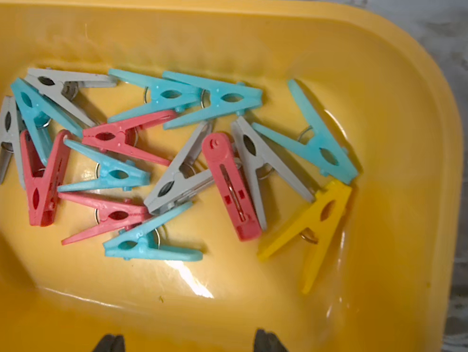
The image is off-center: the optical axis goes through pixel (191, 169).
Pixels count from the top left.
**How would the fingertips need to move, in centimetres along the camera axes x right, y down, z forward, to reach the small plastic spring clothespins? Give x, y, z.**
(-4.3, -6.6, 8.9)

